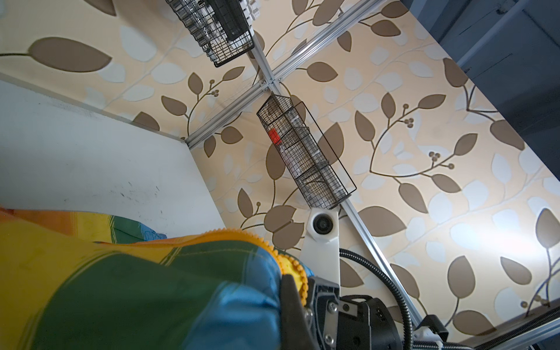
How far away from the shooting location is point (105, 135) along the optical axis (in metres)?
0.46

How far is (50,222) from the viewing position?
0.940 ft

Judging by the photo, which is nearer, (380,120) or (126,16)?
(126,16)

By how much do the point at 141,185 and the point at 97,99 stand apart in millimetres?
229

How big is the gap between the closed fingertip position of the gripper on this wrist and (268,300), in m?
0.02

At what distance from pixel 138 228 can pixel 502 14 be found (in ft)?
11.34

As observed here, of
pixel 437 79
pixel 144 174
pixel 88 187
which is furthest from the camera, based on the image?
pixel 437 79

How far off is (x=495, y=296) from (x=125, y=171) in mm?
1037

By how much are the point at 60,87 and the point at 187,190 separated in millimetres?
346

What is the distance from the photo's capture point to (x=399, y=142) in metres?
0.65

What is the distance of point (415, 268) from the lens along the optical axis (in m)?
0.61

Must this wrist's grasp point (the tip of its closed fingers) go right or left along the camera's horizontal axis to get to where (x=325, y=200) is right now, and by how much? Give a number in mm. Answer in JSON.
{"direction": "right", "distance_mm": 126}

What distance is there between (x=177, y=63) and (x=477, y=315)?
107.3 cm

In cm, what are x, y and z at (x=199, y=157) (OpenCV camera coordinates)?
(-34.6, -7.0, 83.4)

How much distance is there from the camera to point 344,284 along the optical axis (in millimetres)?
659

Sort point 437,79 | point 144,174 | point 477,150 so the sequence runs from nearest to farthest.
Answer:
point 144,174, point 477,150, point 437,79

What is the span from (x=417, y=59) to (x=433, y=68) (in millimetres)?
59

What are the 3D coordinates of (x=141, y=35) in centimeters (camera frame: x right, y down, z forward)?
(-30.3, -28.4, 42.3)

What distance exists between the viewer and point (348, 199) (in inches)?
25.64

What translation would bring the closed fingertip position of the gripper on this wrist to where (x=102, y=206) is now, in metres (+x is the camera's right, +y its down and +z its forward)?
(-0.337, 0.005, 0.275)

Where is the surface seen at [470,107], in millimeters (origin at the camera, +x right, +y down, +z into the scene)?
(598, -199, 612)

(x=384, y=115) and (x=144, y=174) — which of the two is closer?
(x=144, y=174)

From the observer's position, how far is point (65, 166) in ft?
1.15

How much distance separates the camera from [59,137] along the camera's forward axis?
0.37m

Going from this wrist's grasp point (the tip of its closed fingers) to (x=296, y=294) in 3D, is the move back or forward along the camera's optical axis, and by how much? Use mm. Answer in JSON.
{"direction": "back", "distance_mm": 17}

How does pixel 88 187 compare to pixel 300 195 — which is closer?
pixel 88 187

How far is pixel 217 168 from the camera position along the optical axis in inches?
31.90
